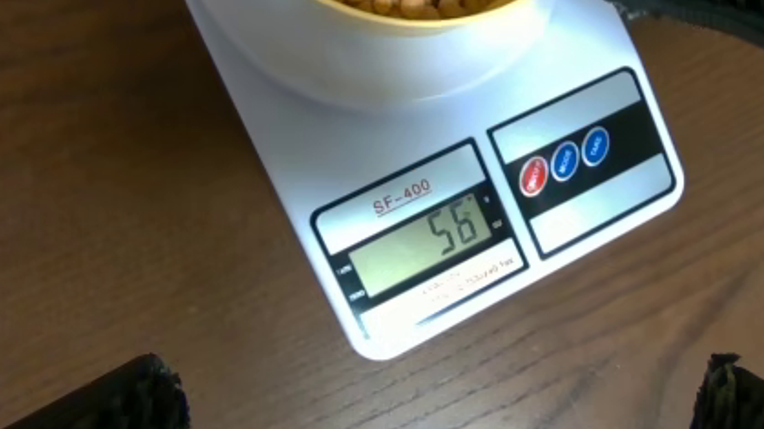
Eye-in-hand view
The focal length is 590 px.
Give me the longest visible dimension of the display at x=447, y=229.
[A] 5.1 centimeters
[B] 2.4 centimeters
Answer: A
